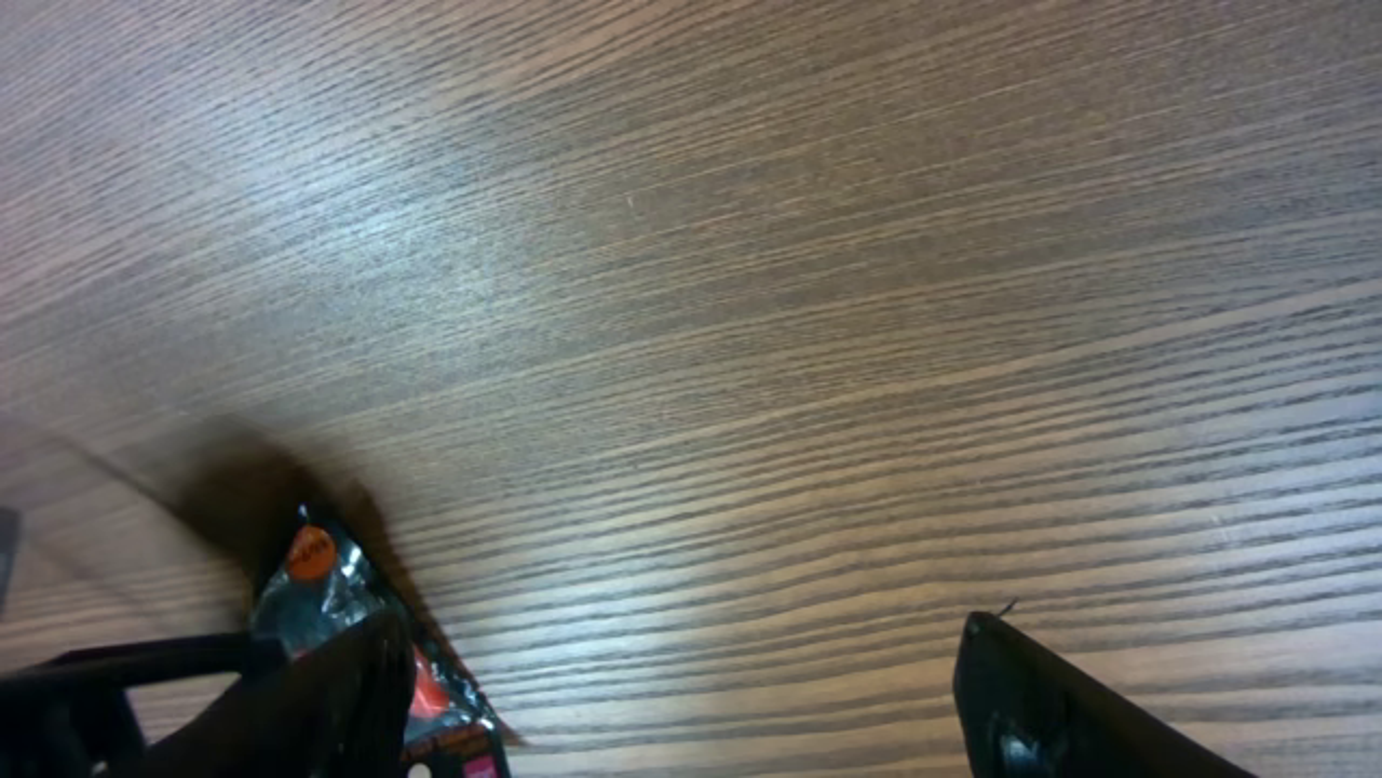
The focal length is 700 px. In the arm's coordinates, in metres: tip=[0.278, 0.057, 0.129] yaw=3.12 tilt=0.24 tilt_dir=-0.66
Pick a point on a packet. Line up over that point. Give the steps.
Packet: pixel (324, 591)
Going straight down, the gripper lands at: (770, 370)
Error right in the image ≈ -0.166 m
Error up in the image ≈ -0.092 m
Image right, in the arm's axes = (cos(yaw), sin(yaw)) = (cos(3.12), sin(3.12)) = (-1.000, 0.022)
Image up, in the arm's axes = (-sin(yaw), cos(yaw)) = (-0.022, -1.000)
Move = error right * image right + error up * image up = -0.166 * (-1.000, 0.022) + (-0.092) * (-0.022, -1.000) = (0.168, 0.088) m
New position = tip + move = (0.278, 0.057) + (0.168, 0.088) = (0.446, 0.145) m
Length of the move = sqrt(0.168^2 + 0.088^2) = 0.190 m
Lined up before the move (within 0.02 m)? 0.190 >= 0.02, so no
